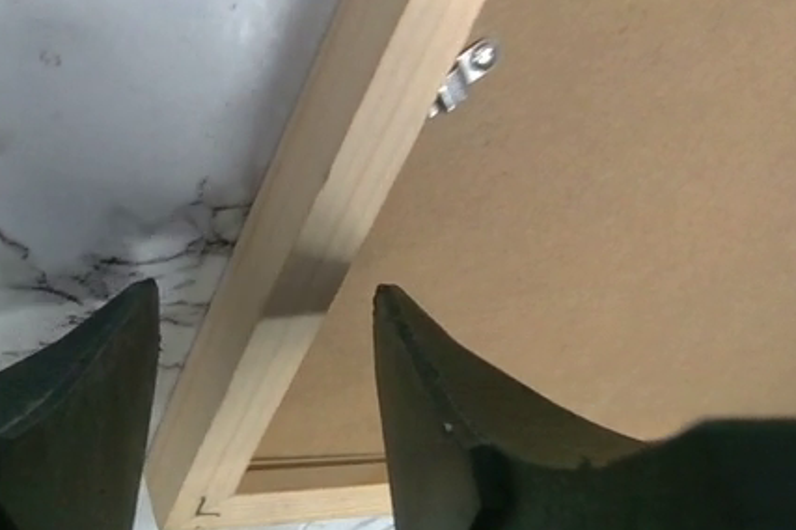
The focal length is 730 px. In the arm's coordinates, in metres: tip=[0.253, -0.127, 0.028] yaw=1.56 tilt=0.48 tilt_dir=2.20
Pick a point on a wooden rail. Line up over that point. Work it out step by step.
Wooden rail: pixel (405, 30)
Going straight down, the gripper lands at: (265, 299)
Offset right in the image ~ 0.023 m
Offset up in the image ~ 0.056 m
Image right, in the arm's axes = (cos(yaw), sin(yaw)) = (cos(1.56), sin(1.56)) = (0.011, 1.000)
Image up, in the arm's axes = (-sin(yaw), cos(yaw)) = (-1.000, 0.011)
Move = offset right * image right + offset up * image up = 0.023 * (0.011, 1.000) + 0.056 * (-1.000, 0.011) = (-0.056, 0.024) m
New position = tip + move = (0.253, -0.127) + (-0.056, 0.024) = (0.197, -0.103) m
Length of the move = sqrt((-0.056)**2 + 0.024**2) = 0.061 m
Lined up before the move (within 0.02 m)? 0.061 >= 0.02, so no
